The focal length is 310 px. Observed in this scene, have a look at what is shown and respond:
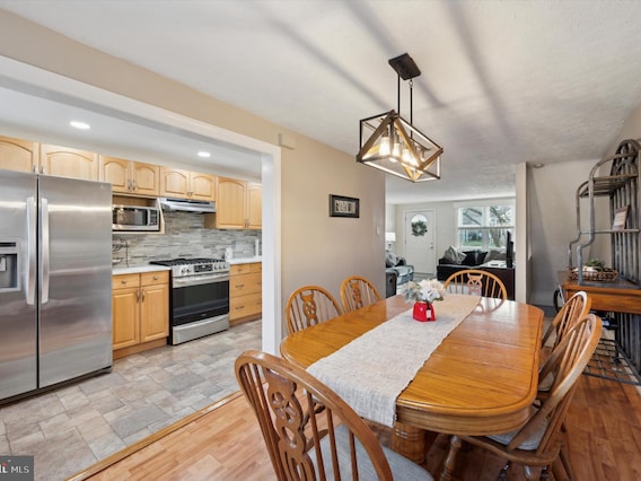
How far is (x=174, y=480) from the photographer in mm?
1567

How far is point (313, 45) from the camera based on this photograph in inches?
62.3

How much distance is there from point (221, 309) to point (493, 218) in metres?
7.86

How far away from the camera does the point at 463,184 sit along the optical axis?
6025 millimetres

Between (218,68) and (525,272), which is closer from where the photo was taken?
(218,68)

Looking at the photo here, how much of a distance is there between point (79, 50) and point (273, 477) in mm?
2396

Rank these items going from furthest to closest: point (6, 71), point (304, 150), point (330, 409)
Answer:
point (304, 150) > point (6, 71) > point (330, 409)

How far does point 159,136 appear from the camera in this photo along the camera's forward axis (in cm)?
306

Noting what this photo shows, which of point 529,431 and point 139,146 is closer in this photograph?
point 529,431

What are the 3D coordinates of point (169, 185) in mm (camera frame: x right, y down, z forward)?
(-1818, -659, 3713)

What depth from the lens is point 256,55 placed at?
1677 millimetres

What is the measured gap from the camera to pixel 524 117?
103 inches

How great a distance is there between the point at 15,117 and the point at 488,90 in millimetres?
3747

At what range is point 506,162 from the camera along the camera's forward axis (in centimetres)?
412

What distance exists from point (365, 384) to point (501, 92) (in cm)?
212

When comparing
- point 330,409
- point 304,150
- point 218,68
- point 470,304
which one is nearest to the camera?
point 330,409

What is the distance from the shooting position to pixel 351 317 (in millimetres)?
1956

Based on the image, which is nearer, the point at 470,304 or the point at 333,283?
the point at 470,304

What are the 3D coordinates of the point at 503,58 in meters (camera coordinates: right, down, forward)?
(1.00, -1.00, 1.71)

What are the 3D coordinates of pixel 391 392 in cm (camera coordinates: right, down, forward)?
(23, 50, 103)

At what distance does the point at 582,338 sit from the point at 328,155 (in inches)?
105

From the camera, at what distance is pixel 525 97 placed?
2207 mm

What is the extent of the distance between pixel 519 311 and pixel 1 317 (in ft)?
12.0
